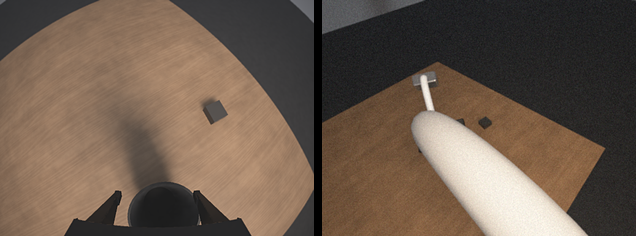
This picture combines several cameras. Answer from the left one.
camera distance: the block at x=214, y=112 less than the cup at x=163, y=206?
[A] No
[B] Yes
Answer: A
How far back from the lens is the surface at x=251, y=38?
[A] 134.3 inches
[B] 214.2 inches
[C] 84.2 inches
[D] 52.8 inches
Answer: D
How far into the scene is the surface at x=130, y=34, counting from the camera?
[A] 15.5 inches
[B] 24.9 inches
Answer: A
How far is the surface at x=290, y=60 from where the picture was taken?
[A] 51.5 inches
[B] 74.4 inches
Answer: A
Is the surface at x=233, y=10 more distant from the camera than 40 inches?
[A] No
[B] Yes
Answer: B
Along the viewing direction, how far away is the surface at x=53, y=113?
[A] 5.7 inches
[B] 12.2 inches
[C] 2.6 inches
Answer: B
How far would I have to move to get from the surface at x=53, y=113 to the cup at x=163, y=206 in a straight line?
[A] 6.8 inches
[B] 3.8 inches
[C] 20.8 inches
[D] 11.8 inches
Answer: D
